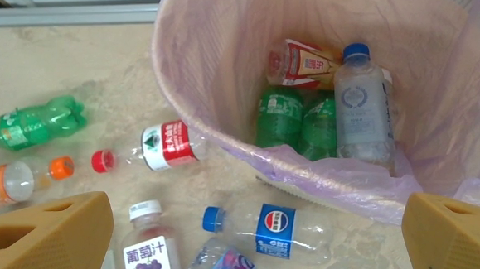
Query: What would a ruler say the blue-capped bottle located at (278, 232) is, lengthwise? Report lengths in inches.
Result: 6.2 in
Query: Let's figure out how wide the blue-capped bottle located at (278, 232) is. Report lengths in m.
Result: 0.057 m
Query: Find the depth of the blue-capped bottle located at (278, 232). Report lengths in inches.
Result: 14.6 in
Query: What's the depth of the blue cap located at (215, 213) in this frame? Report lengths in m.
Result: 0.407 m
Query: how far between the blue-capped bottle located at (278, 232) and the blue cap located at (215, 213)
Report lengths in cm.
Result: 8.5 cm
